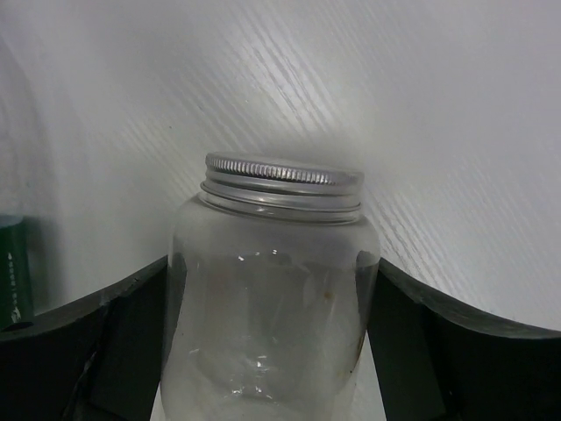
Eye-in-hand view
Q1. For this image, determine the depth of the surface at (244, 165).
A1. Maybe 10.6 centimetres.

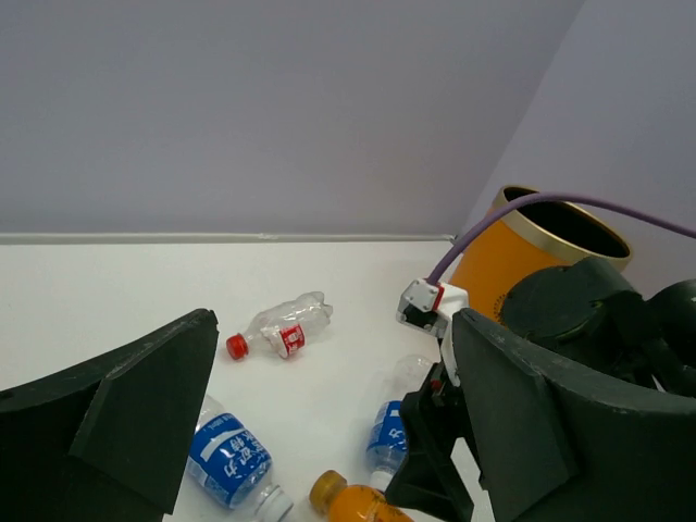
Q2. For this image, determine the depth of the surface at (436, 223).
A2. Maybe 108.1 centimetres.

